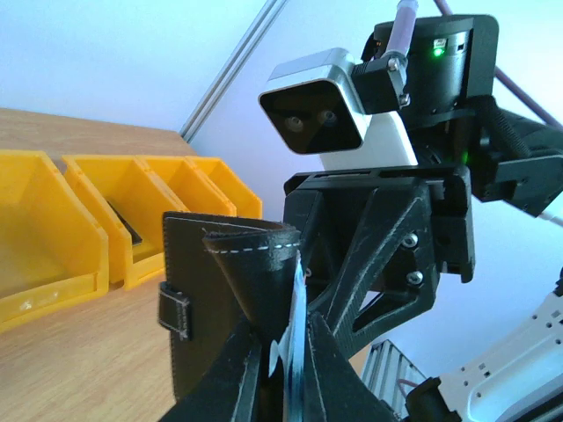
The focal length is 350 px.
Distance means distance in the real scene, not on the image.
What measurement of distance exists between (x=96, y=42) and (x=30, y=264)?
39.6cm

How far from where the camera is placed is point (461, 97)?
20.9 cm

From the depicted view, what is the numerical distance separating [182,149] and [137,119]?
123 mm

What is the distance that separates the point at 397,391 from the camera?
0.662m

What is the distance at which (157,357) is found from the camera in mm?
391

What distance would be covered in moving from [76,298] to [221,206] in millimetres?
296

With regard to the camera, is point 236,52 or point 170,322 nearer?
point 170,322

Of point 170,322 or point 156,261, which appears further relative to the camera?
point 156,261

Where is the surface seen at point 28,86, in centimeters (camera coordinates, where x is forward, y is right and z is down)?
(54.4, -39.9, -19.5)

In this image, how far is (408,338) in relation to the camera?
30.70 inches

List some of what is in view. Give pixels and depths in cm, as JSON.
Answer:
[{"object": "wallet", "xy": [207, 290], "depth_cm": 11.5}]

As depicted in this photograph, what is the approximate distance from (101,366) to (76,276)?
0.094 metres

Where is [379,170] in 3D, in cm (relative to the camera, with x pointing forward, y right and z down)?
(18.1, 5.3, -2.0)

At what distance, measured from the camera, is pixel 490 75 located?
209 mm

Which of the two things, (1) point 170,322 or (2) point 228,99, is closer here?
(1) point 170,322

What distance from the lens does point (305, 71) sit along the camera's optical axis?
150 mm

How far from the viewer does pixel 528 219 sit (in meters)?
0.659

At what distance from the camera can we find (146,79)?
0.706 m
